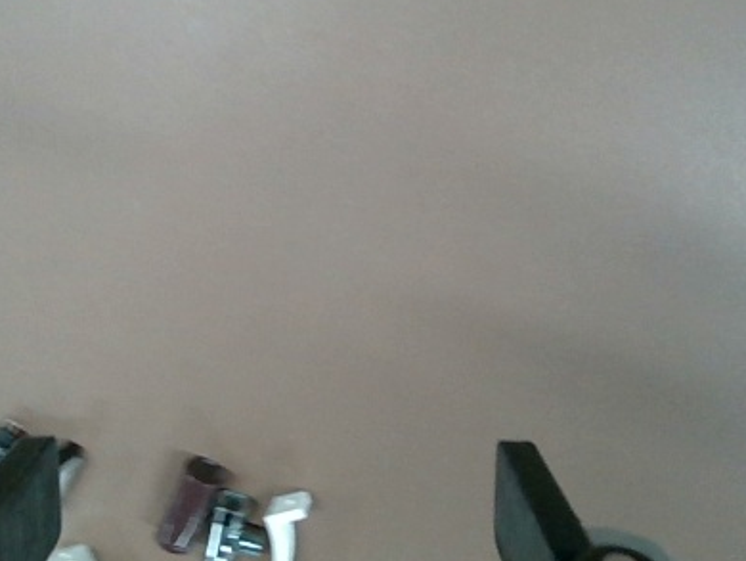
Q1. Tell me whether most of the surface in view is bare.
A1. Yes, most of it is bare.

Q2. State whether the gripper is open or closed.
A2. The gripper is open, with its two dark fingers set wide apart.

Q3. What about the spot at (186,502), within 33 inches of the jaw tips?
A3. yes

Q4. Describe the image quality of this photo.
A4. The photo is somewhat blurry and grainy, with soft, dull lighting.

